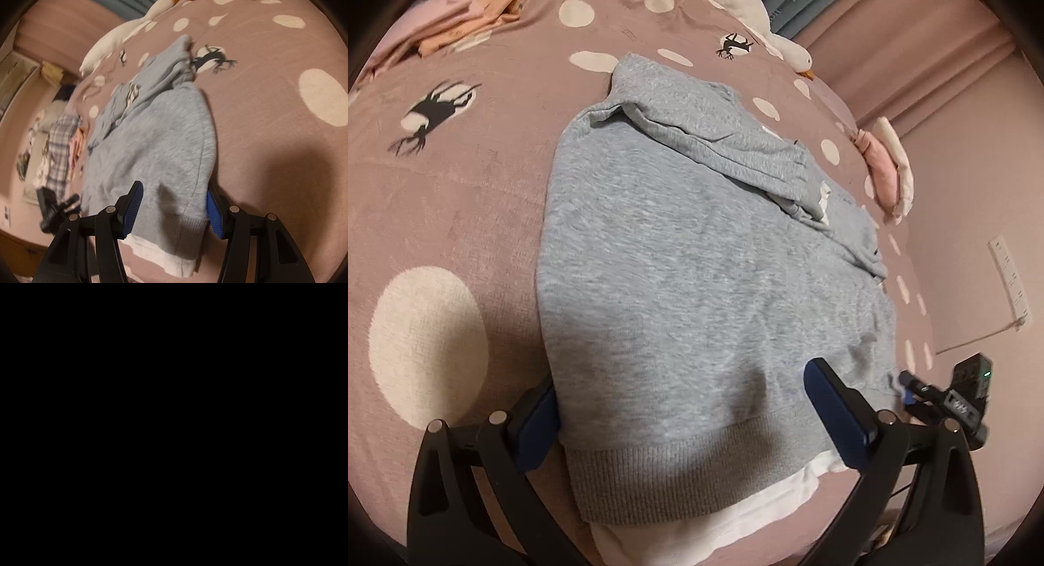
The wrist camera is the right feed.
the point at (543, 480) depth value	0.071 meters.
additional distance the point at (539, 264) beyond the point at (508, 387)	0.021 meters.
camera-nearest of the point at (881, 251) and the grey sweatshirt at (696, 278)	The grey sweatshirt at (696, 278).
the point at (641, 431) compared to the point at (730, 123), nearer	The point at (641, 431).
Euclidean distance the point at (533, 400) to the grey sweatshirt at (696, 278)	0.105 meters.
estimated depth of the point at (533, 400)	0.072 meters.
